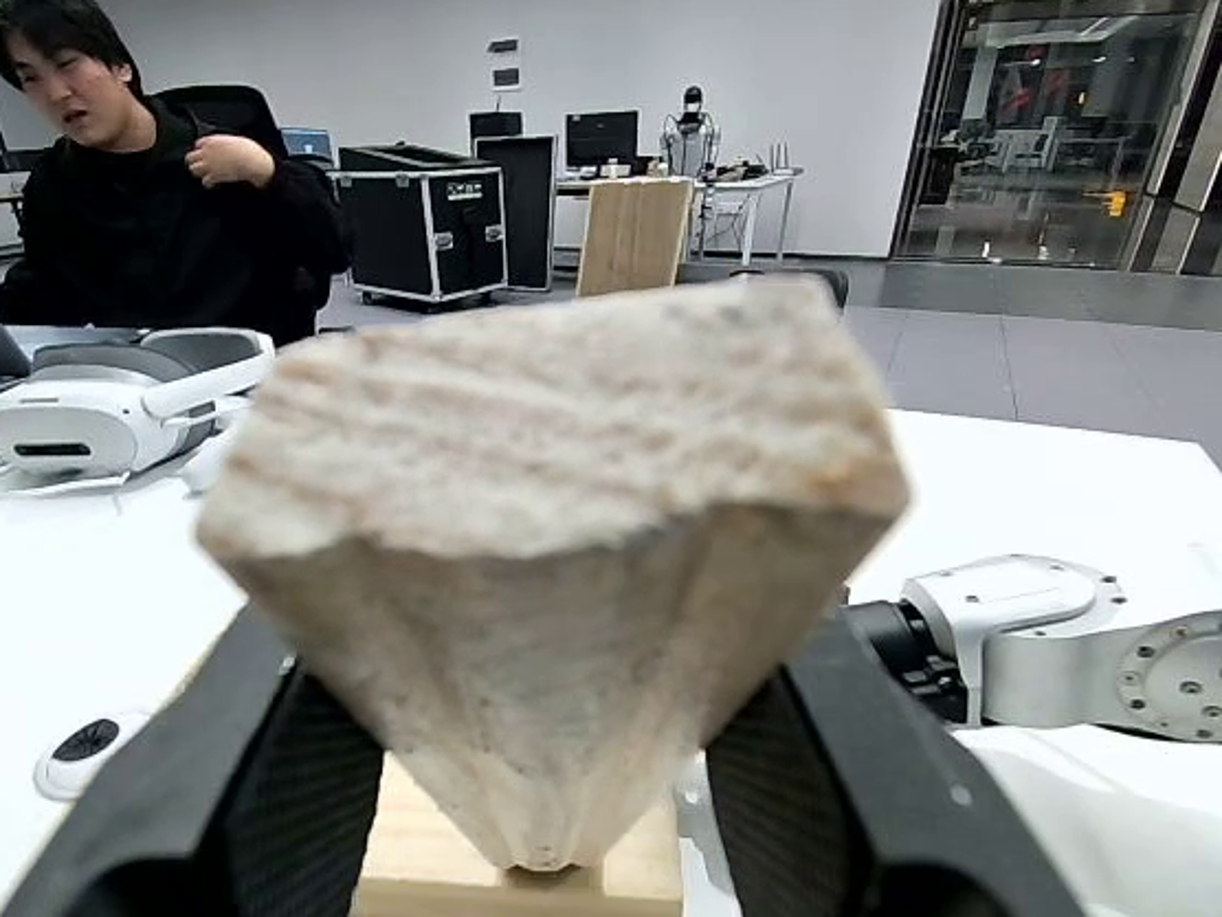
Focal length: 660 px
In this image, is the stool leg near (552, 526) narrower than 2cm?
1. Yes 2. No

2

Estimate the camera's range to the stool leg near (552, 526).
1. 2.1cm 2. 4.5cm 3. 9.5cm 4. 20.0cm

2

